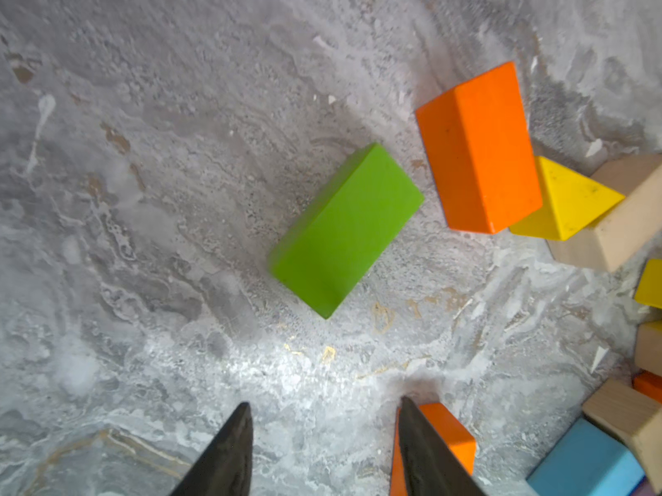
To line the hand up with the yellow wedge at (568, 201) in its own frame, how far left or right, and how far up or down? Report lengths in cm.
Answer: right by 11.0, up by 5.1
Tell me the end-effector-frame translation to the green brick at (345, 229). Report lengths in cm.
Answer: right by 0.7, up by 5.0, forward by 3.2
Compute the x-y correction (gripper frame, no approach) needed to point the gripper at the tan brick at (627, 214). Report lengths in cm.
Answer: right by 14.6, up by 4.3
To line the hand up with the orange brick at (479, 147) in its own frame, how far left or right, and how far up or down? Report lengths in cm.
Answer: right by 6.1, up by 7.4
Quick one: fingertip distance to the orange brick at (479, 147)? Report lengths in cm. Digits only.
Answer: 10.9
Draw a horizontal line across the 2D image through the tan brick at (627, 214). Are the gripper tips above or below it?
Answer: below
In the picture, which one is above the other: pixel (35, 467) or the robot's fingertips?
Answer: the robot's fingertips
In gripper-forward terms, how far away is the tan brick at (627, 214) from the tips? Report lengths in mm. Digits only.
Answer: 65
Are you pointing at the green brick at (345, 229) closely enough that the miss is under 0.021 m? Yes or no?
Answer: no
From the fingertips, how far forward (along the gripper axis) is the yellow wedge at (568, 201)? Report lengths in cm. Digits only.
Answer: 5.9
